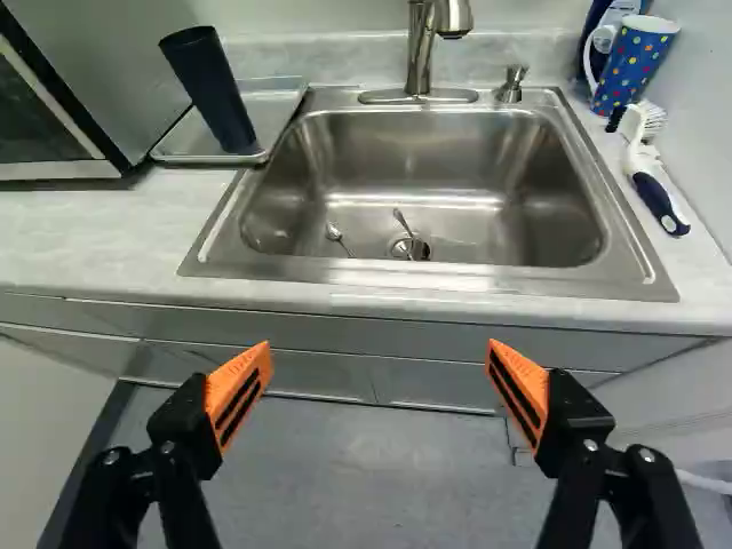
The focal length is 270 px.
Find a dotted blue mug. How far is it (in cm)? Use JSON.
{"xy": [631, 68], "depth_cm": 43.9}
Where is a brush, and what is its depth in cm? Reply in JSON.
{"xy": [652, 184], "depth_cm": 37.7}
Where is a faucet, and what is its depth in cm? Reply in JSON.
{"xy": [422, 52], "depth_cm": 49.3}
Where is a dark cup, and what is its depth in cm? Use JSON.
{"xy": [212, 93], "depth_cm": 43.8}
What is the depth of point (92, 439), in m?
0.986
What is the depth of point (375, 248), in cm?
65.5
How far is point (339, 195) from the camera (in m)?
0.719
